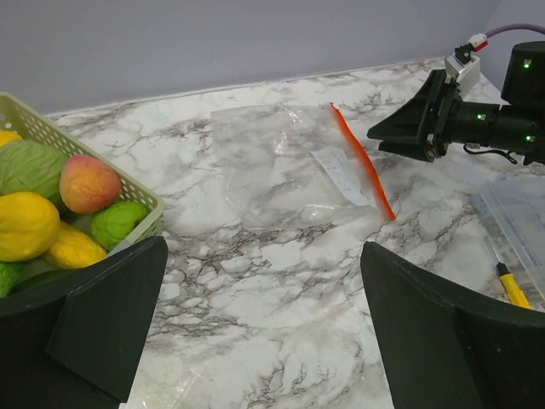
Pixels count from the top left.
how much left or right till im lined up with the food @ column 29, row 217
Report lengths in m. 0.246m to the left.
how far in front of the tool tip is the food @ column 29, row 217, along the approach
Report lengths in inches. 5.1in.
